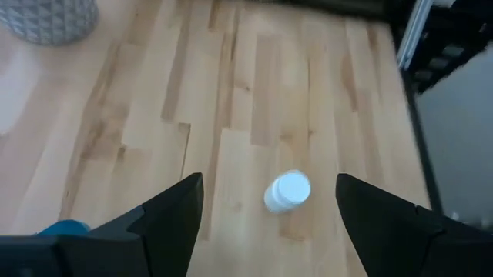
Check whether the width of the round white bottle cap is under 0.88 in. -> no
